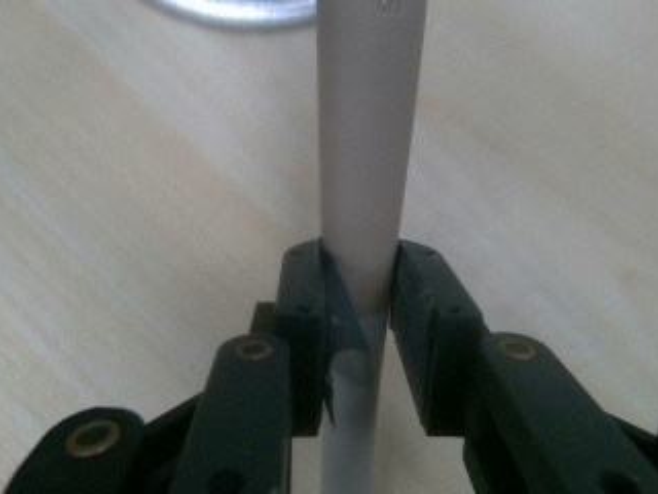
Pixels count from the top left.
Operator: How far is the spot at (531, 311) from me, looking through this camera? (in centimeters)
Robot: 14.7 cm
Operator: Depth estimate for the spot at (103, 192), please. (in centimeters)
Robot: 14.7 cm
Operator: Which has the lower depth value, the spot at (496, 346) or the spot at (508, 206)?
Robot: The spot at (496, 346)
